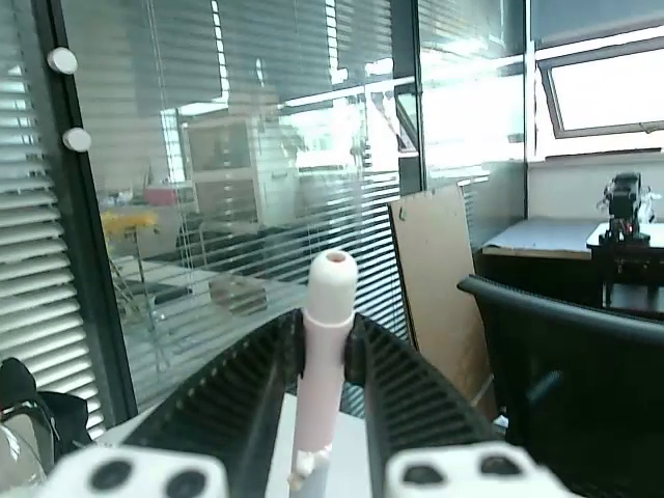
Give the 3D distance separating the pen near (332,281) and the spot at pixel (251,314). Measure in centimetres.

Around 79.4 centimetres, point to point.

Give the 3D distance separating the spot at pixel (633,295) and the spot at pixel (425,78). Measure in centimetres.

Around 70.9 centimetres, point to point.

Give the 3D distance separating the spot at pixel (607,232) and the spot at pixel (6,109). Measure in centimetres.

Around 109.2 centimetres, point to point.

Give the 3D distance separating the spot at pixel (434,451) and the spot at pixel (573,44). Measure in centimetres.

Around 192.9 centimetres, point to point.

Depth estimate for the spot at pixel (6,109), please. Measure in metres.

It's 0.573 metres away.

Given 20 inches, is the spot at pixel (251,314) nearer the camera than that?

no

